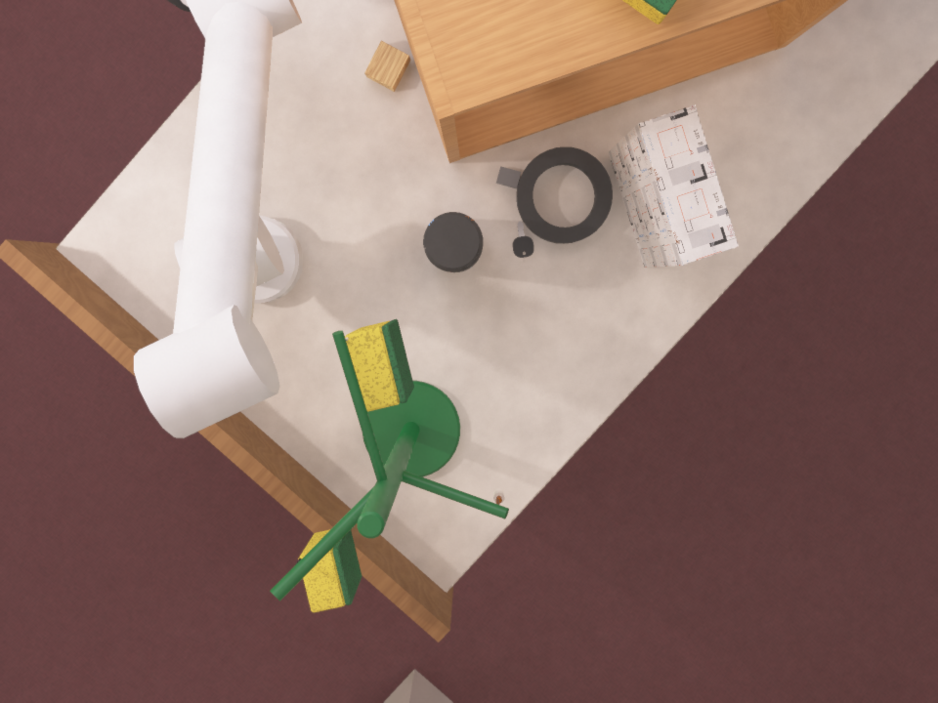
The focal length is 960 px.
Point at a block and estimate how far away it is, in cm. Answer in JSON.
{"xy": [387, 65], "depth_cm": 113.4}
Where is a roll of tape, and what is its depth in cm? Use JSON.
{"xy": [593, 175], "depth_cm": 114.3}
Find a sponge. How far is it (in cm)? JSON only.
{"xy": [332, 574], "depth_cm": 93.8}
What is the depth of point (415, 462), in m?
1.182
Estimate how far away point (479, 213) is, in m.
1.171
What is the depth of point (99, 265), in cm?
118.0
